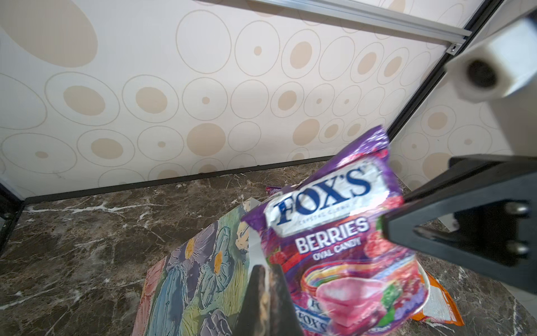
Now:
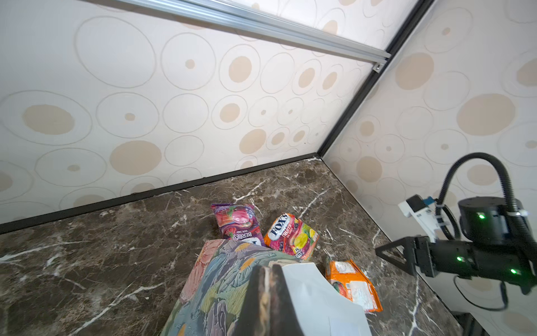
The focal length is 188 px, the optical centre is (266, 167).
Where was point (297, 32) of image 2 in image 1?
[361, 11]
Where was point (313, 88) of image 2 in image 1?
[373, 76]
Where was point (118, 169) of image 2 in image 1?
[191, 148]
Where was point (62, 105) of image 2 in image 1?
[161, 88]
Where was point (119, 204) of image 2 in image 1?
[189, 180]
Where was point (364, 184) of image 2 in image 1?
hidden
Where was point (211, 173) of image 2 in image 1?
[265, 162]
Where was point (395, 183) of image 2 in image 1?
hidden
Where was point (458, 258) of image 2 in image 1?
out of view
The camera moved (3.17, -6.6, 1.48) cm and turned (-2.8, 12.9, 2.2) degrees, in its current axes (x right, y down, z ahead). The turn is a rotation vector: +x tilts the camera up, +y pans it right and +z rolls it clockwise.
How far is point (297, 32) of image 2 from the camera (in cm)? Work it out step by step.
Match in image 1: (361, 11)
Lens distortion: small, but non-square pixels can throw off triangulation
Estimated depth ~ 40.0 cm
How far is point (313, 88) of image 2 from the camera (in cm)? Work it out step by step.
Match in image 1: (373, 76)
Lens distortion: small, but non-square pixels can throw off triangulation
Estimated depth ~ 61.0 cm
